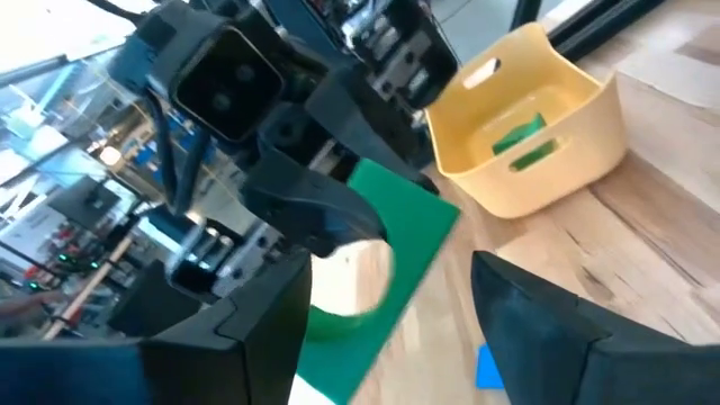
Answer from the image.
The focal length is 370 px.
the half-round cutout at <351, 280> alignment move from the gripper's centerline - 24 mm left and 178 mm down
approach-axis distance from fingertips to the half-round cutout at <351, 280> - 285 mm
